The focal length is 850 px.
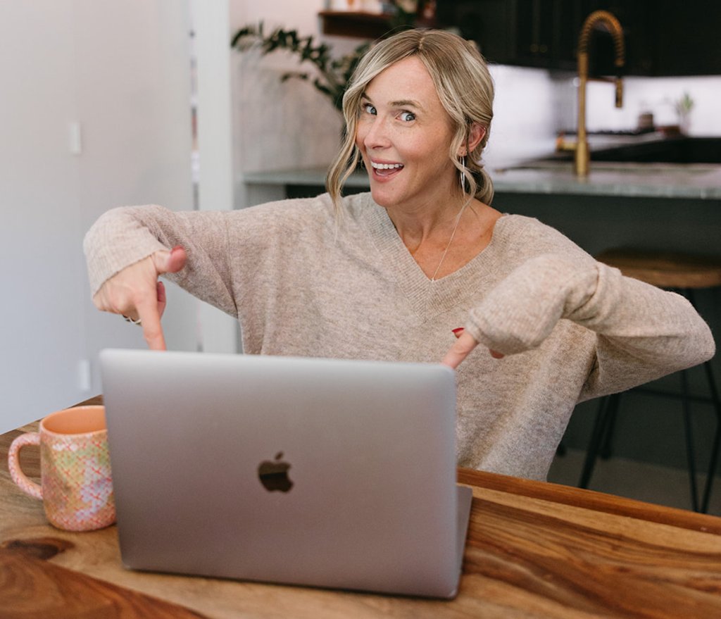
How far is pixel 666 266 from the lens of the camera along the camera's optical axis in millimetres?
2434

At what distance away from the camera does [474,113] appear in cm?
138

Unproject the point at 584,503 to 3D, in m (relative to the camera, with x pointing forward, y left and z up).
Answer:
(1.02, -0.27, -0.23)

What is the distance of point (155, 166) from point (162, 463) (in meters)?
2.55

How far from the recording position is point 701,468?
2.88 m

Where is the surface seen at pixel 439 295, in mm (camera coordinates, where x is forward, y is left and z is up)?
(1391, -130, 23)

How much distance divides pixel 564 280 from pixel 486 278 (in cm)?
40

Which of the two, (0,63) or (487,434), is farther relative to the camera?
(0,63)

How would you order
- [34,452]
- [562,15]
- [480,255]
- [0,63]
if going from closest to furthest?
[34,452] < [480,255] < [0,63] < [562,15]

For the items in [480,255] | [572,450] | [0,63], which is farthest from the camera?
[572,450]

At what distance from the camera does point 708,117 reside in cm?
652

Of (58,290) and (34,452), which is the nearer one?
(34,452)

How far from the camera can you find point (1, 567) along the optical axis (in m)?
0.88

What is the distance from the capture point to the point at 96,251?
3.73ft

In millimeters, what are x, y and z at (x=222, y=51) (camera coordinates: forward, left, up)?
(3102, 503, 942)

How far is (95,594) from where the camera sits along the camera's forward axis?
833 millimetres

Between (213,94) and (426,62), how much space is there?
196cm

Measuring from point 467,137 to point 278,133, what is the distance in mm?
2070

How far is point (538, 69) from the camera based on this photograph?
525 centimetres

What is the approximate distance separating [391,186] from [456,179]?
0.15 metres

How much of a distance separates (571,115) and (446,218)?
16.4ft

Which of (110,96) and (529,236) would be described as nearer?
(529,236)

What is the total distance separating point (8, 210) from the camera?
267 cm
